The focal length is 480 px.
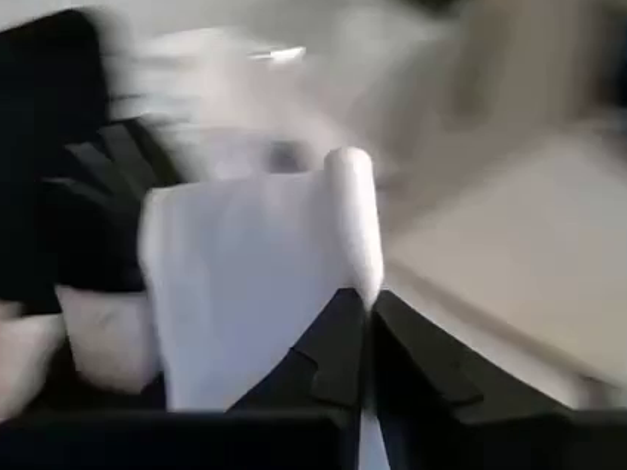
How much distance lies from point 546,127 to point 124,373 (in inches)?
9.52

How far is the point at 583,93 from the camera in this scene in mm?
233

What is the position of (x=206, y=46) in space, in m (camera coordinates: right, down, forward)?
(-0.093, -0.164, 0.415)

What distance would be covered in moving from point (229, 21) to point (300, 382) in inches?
17.28

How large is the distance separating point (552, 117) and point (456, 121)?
0.11m

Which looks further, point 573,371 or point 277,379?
point 573,371

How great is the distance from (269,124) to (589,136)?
10.12 inches

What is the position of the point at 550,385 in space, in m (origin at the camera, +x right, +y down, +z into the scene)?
(0.232, 0.146, 0.462)

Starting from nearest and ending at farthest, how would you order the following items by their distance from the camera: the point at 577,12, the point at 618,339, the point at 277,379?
1. the point at 277,379
2. the point at 577,12
3. the point at 618,339

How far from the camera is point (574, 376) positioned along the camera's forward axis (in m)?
0.48

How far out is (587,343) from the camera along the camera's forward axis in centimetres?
41.4

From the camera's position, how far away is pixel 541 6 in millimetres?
307

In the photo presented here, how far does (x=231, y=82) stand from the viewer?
0.41 metres

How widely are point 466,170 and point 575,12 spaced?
108mm

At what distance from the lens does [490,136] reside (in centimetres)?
28.2

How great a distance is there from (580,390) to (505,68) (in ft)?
1.14

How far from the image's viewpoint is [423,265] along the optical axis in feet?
1.28

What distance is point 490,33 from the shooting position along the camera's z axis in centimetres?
35.8

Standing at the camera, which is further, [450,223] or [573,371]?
[573,371]

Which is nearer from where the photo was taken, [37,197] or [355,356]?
[355,356]

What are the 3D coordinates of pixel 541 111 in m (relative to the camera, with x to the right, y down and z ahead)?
(0.118, -0.064, 0.245)

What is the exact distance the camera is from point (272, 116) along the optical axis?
1.382 feet

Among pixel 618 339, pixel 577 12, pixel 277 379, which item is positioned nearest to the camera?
pixel 277 379
